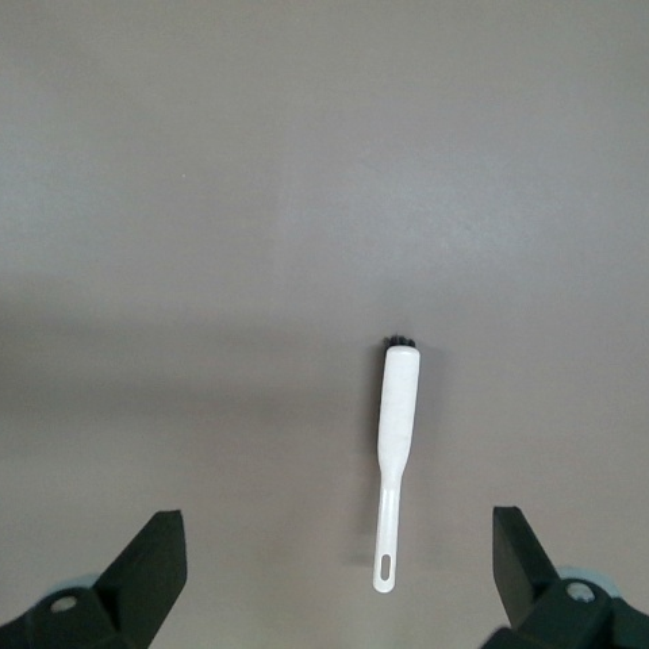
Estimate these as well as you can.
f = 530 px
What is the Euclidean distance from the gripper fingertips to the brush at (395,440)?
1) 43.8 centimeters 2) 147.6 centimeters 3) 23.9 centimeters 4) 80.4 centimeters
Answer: 1) 43.8 centimeters
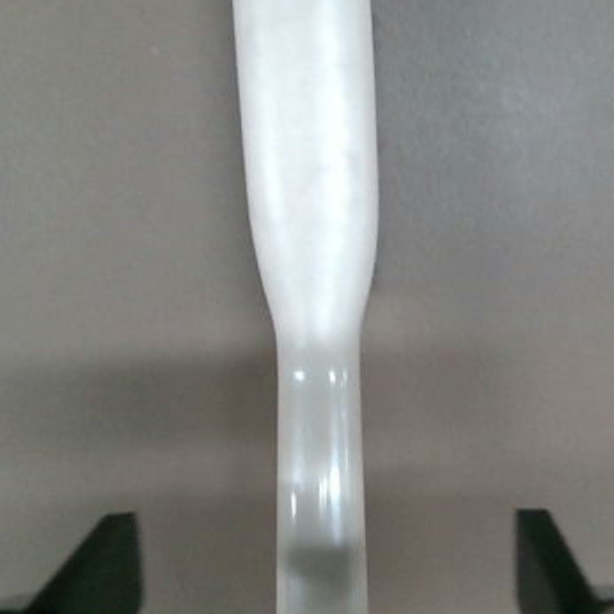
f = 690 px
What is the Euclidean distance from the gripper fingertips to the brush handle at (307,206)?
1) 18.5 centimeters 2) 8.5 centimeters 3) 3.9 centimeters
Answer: 2) 8.5 centimeters
